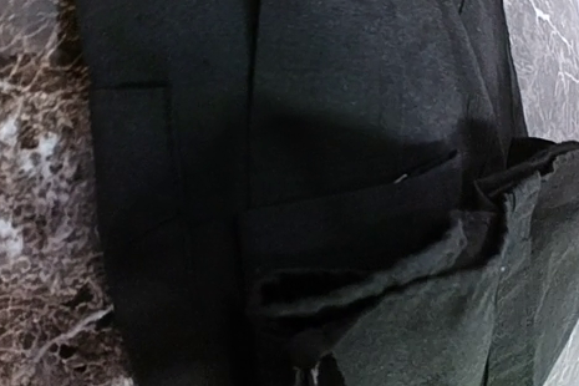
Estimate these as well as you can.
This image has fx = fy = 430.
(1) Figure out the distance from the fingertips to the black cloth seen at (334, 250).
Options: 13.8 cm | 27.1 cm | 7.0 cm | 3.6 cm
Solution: 3.6 cm
